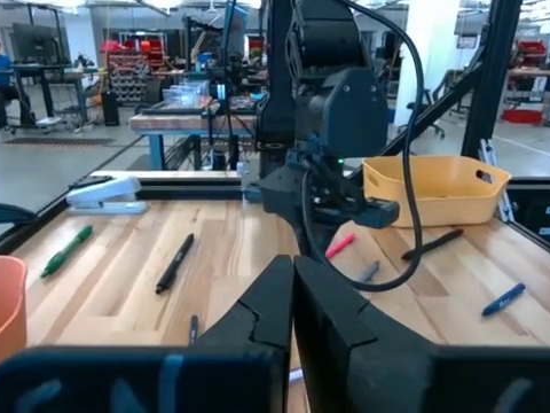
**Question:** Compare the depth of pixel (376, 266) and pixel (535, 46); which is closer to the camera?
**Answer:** pixel (376, 266)

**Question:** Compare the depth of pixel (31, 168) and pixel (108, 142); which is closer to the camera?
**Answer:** pixel (31, 168)

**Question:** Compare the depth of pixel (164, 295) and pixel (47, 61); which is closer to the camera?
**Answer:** pixel (164, 295)

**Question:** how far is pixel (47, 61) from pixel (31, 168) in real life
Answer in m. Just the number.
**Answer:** 1.50

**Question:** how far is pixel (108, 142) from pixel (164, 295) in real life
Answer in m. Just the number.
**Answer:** 4.68

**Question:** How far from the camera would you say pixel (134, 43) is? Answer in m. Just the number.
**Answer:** 4.55

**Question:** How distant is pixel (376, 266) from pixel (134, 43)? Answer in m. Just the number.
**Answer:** 4.96

